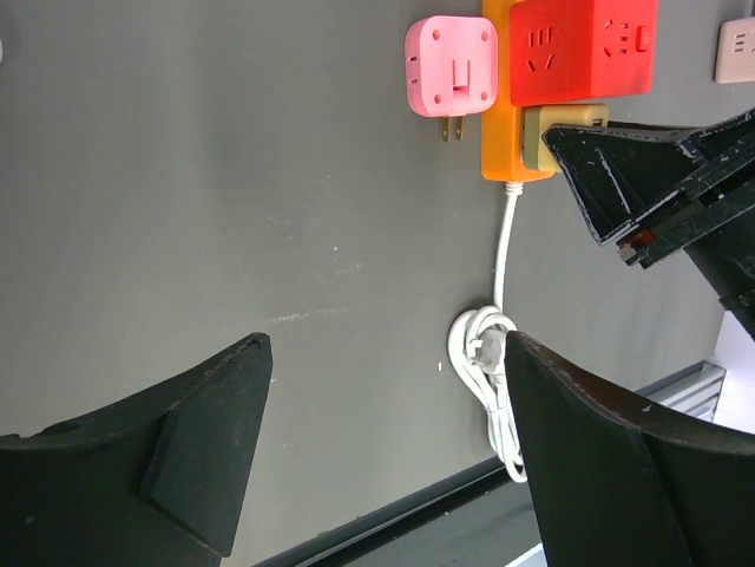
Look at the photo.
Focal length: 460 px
[request] In image pixels, stepping by dx = x of the plug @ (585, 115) minus x of the pink adapter moves you which way, left or right?
A: right
B: left
[reply] A
[request] If you trim the photo inward from its left edge, which gets cut off first, the plug or the pink adapter?
A: the plug
B: the pink adapter
[reply] B
[request] Would the test x > width / 2 evaluate to true for the orange power strip?
A: no
B: yes
[reply] B
[request] If the goal is to get the orange power strip nearer the photo's vertical midline, should I tap its left or right side?
A: right
B: left
[reply] A
